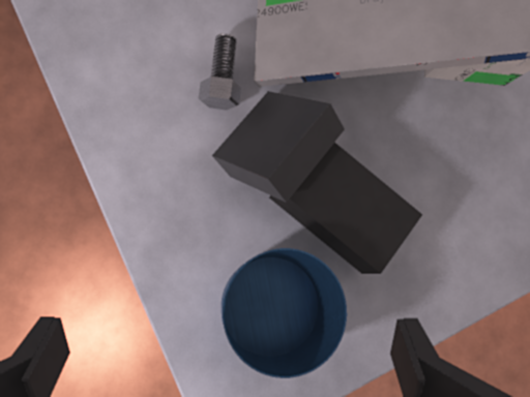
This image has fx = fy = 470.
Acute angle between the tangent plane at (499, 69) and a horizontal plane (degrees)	90 deg
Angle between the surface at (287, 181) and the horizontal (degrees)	41 deg
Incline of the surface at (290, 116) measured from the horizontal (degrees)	49 deg
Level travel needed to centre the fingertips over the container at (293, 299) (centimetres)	5 cm
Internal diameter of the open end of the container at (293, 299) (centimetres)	9 cm
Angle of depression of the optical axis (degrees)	77 deg
